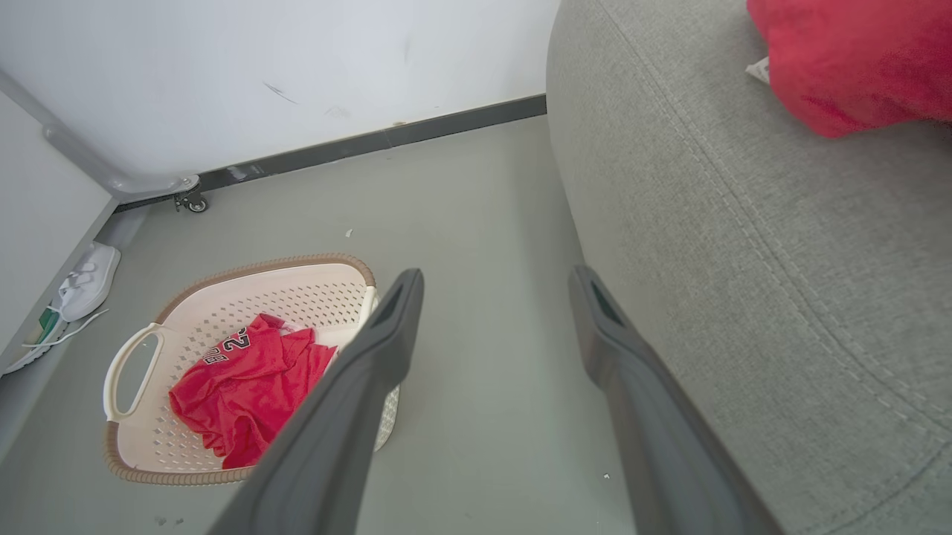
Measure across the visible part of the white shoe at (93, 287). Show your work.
Real size ≈ 7.4 cm
Edge pixels: (72, 272), (106, 296)
Size in pixels = √((106 − 72)² + (296 − 272)²) = 42 px
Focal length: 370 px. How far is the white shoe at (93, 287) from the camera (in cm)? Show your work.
Distance = focal length × real size ÷ size in pixels = 370 × 7.4 ÷ 42 = 65.2 cm
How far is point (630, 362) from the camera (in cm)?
7.6
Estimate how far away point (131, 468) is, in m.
0.319
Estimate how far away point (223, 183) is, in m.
0.818
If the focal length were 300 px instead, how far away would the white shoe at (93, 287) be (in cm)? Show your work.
Distance = focal length × real size ÷ size in pixels = 300 × 7.4 ÷ 42 = 52.9 cm
